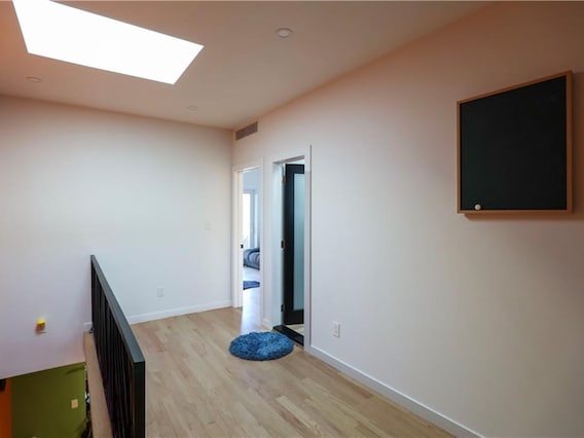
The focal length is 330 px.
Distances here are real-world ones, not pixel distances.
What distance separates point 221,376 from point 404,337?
60.6 inches

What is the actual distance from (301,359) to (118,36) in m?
3.25

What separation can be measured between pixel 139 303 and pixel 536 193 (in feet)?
13.4

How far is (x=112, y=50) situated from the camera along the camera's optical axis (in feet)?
8.93

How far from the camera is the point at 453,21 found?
2.07m

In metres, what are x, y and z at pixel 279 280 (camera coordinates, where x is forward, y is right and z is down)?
(3.96, -0.16, 0.73)

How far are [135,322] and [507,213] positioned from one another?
4.03 meters

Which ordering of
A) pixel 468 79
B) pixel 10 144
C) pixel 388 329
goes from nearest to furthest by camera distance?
pixel 468 79
pixel 388 329
pixel 10 144

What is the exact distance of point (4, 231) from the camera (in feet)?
10.6

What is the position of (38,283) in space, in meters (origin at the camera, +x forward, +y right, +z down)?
(3.41, -2.70, 0.68)

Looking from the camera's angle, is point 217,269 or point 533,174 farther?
point 217,269

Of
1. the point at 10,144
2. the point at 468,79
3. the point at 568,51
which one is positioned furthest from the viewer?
the point at 10,144

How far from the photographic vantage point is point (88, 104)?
3557 millimetres

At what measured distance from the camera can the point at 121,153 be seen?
3908 mm

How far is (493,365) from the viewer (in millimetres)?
1938

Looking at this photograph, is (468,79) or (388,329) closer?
(468,79)

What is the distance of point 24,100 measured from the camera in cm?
331

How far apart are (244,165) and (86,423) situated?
5031 mm

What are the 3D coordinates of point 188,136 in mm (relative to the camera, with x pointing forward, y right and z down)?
(4414, -1401, -1117)

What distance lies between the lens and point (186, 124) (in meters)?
4.40

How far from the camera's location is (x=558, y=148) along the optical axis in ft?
5.35

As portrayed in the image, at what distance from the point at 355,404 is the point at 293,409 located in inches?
17.9

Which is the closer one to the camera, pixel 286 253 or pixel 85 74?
pixel 85 74
